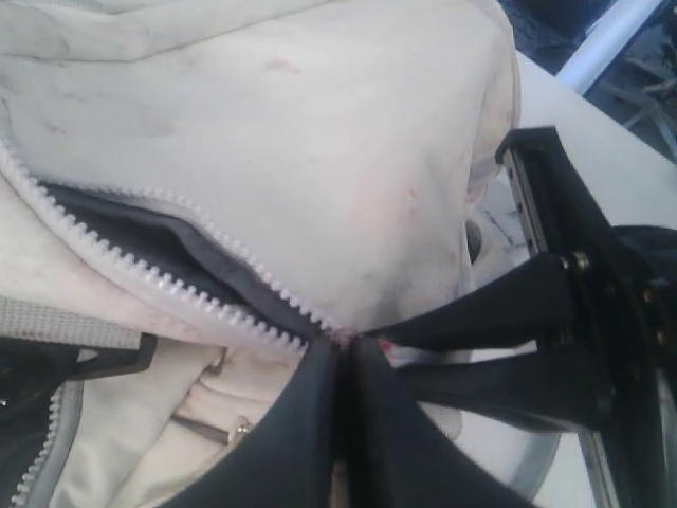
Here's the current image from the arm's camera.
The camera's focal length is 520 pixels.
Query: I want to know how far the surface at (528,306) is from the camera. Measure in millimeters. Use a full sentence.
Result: The camera is separated from the surface at (528,306) by 150 millimeters.
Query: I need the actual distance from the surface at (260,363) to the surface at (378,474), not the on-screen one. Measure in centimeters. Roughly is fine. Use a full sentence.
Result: As the crow flies, the surface at (260,363) to the surface at (378,474) is 12 centimeters.
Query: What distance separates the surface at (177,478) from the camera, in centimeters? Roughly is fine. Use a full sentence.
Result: The distance from the camera to the surface at (177,478) is 16 centimeters.
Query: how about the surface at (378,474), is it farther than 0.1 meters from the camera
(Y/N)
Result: N.
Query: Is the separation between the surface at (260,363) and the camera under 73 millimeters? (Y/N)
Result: N.
